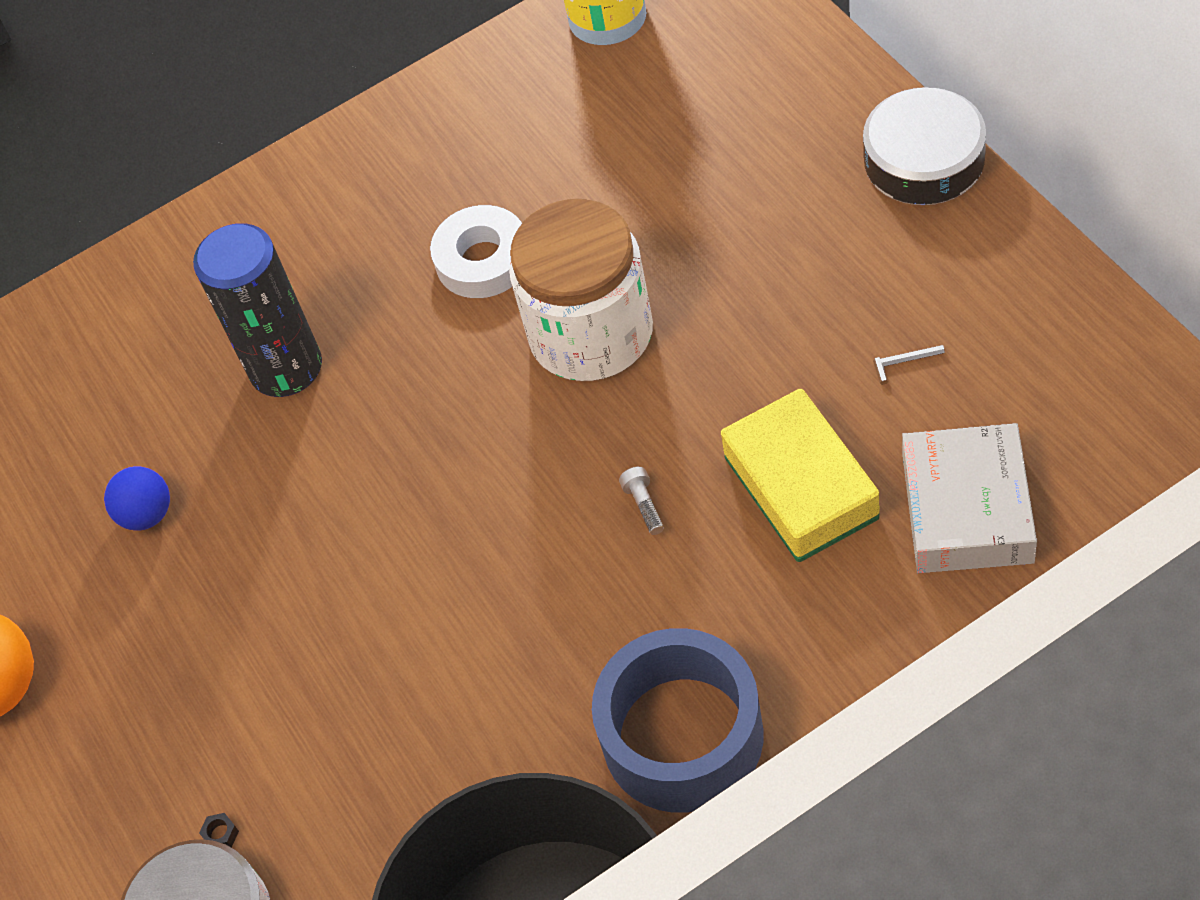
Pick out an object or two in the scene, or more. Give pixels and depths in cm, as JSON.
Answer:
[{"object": "jar", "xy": [580, 289], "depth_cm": 126.5}]

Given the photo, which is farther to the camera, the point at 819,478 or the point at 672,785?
the point at 819,478

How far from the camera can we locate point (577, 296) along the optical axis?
1.267 m

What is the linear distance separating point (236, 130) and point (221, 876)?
173.6 cm

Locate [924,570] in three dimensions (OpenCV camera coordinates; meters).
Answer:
(0.202, 0.075, 1.233)

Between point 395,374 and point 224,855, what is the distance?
0.369m

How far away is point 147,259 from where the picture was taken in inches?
57.46

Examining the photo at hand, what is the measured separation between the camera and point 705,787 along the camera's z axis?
1.147 m

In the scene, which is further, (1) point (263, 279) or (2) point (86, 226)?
(2) point (86, 226)

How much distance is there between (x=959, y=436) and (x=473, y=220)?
15.32 inches

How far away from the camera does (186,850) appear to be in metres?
1.165

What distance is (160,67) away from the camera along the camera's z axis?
2.806 metres

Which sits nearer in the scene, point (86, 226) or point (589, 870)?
point (589, 870)

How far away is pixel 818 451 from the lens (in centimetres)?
125.4

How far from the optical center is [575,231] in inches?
50.81

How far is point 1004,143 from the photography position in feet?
5.547

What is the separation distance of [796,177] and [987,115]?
344mm

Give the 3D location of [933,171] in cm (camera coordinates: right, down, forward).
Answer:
(22.9, -19.2, 135.9)
